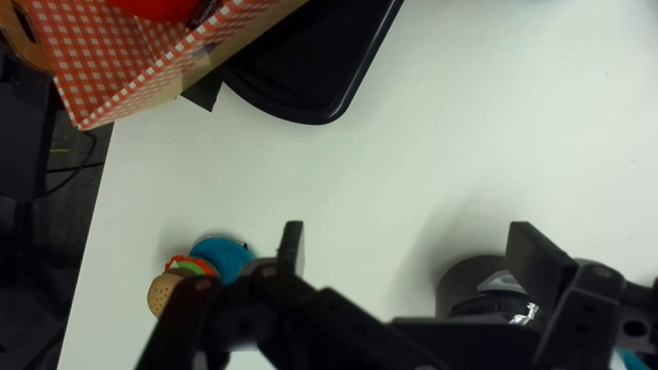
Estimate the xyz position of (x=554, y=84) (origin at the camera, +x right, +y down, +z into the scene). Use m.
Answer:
(0.195, -0.090, 0.329)

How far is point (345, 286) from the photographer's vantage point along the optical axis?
443 mm

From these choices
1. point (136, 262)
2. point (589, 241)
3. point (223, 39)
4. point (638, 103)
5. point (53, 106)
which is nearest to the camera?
point (223, 39)

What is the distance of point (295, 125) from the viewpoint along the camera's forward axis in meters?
0.392

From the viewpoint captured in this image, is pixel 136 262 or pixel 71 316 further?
pixel 71 316

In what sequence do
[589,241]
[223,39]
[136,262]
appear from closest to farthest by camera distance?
1. [223,39]
2. [589,241]
3. [136,262]

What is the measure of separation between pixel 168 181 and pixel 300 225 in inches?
13.89

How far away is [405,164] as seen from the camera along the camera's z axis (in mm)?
380

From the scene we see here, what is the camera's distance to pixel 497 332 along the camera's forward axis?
9.2 centimetres

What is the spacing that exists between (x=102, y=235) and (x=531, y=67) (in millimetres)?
535

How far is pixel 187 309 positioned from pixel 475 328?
0.241 feet

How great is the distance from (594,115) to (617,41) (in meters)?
0.061

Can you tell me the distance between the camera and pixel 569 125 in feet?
1.109

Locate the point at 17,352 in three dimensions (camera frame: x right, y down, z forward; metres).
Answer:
(-1.620, 0.861, 1.957)

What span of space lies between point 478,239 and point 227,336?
335 mm

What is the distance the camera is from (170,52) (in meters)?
0.244

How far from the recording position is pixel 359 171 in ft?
1.290

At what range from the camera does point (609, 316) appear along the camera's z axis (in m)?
0.088

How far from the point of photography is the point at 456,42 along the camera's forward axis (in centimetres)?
33.4

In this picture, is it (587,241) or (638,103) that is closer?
(638,103)

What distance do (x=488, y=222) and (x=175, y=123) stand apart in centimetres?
35.3

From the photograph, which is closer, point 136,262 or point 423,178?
point 423,178

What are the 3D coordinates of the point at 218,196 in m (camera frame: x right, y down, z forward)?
(-0.131, 0.011, 0.440)
